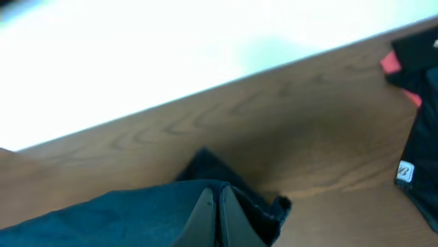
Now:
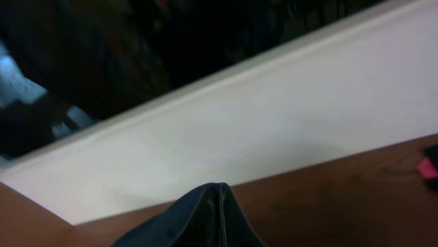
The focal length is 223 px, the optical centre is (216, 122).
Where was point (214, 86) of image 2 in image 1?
out of view
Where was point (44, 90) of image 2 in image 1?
out of view
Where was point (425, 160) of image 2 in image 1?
[390, 53]
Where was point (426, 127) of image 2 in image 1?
[399, 16]
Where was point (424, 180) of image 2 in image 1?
[385, 75]
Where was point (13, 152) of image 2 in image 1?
out of view
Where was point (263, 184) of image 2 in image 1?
[220, 91]
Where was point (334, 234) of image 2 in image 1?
[290, 134]
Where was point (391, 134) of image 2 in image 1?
[362, 27]
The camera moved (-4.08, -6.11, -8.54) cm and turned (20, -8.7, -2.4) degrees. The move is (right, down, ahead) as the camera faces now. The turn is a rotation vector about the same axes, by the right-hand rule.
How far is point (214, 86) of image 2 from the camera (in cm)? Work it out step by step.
Match in image 1: out of view, so can't triangulate
Depth ≈ 54.3 cm
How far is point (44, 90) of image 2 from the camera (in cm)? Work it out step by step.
Match in image 1: out of view, so can't triangulate
Depth ≈ 80.9 cm
